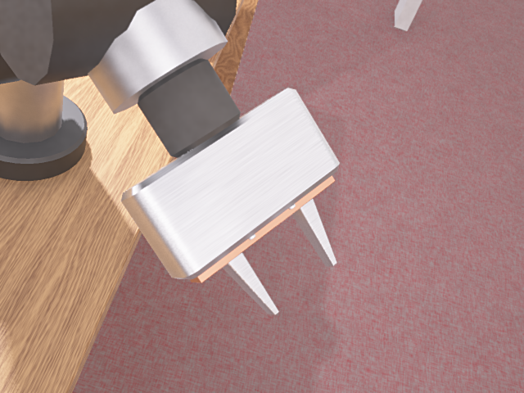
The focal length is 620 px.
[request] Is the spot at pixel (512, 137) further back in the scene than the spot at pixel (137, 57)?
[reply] Yes
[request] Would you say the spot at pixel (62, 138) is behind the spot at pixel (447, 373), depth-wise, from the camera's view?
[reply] No
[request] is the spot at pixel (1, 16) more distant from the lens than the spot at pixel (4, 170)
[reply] No
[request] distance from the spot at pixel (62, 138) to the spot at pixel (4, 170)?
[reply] 0.074 m
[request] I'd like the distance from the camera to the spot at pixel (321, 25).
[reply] 2.687 m
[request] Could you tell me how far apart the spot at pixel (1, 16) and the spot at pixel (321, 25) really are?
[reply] 2.448 m
